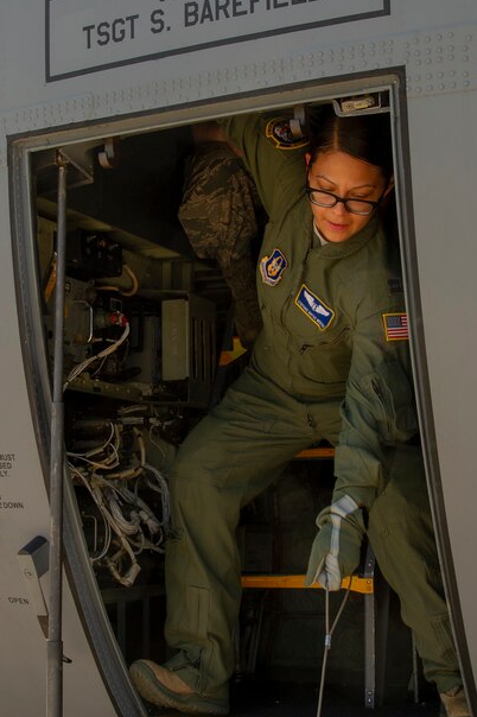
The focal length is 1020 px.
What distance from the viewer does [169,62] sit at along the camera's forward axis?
2.72 m

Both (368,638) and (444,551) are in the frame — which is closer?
(444,551)

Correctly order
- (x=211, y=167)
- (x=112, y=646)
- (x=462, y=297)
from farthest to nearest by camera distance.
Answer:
1. (x=211, y=167)
2. (x=112, y=646)
3. (x=462, y=297)

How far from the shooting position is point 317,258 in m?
3.12

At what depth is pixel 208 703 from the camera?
3.24 metres

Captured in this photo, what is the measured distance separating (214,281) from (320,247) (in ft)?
4.27

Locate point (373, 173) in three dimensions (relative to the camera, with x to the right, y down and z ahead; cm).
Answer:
(40, -55, 302)

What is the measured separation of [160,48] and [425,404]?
3.89ft

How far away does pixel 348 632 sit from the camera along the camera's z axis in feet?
12.9

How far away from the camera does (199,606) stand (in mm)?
3339

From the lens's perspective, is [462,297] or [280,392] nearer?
[462,297]

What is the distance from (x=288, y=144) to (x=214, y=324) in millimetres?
1240

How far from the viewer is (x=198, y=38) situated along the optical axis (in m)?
2.69

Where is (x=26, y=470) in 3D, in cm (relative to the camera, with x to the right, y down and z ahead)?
(-62, 33, 300)

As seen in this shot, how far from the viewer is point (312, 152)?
3.07 metres

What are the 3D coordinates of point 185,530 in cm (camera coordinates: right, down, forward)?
(-18, 57, 342)

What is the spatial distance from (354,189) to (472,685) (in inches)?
55.5

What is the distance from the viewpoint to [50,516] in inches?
117

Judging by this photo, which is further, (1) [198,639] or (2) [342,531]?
(1) [198,639]

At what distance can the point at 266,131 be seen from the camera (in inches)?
130

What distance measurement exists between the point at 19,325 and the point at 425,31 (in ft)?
4.52

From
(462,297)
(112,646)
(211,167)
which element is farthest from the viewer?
(211,167)

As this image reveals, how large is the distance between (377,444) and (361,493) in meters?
0.16
